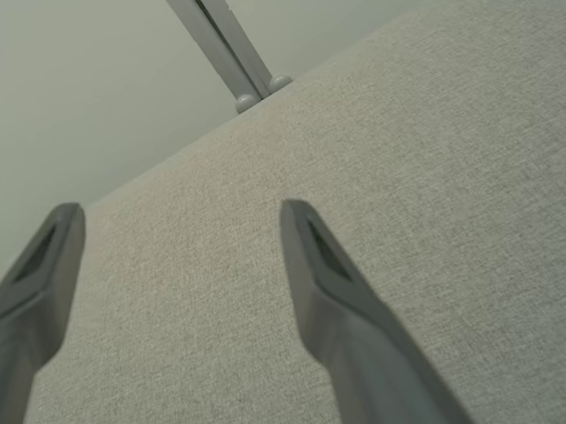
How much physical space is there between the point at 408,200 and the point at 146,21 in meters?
0.612

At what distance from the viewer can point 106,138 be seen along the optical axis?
2.825 ft

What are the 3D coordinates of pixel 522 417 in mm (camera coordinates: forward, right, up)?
(212, 87, -76)

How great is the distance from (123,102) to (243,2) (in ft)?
0.863

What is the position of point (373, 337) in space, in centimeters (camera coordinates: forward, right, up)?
(8.2, 1.3, -1.9)

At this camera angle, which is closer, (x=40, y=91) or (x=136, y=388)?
(x=136, y=388)

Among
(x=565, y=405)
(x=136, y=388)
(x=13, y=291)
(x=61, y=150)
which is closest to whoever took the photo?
(x=13, y=291)

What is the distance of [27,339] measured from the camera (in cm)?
7.3

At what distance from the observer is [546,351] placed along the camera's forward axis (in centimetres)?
22.2

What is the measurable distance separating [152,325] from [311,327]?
0.260m

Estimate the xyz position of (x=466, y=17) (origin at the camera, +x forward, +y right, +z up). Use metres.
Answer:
(0.417, 0.141, 0.153)

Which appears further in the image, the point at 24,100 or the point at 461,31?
the point at 24,100

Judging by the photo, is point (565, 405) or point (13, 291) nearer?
point (13, 291)

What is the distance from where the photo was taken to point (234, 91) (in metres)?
0.854

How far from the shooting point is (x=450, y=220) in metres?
0.281

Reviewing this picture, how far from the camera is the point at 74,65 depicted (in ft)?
2.537

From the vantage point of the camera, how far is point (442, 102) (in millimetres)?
350

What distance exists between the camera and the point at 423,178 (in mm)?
309

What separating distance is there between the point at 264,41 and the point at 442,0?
391mm

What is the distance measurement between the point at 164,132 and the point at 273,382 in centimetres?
68.5

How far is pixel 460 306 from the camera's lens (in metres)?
0.249

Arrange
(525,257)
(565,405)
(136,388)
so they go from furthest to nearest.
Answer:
(136,388) > (525,257) > (565,405)

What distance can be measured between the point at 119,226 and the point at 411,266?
285mm
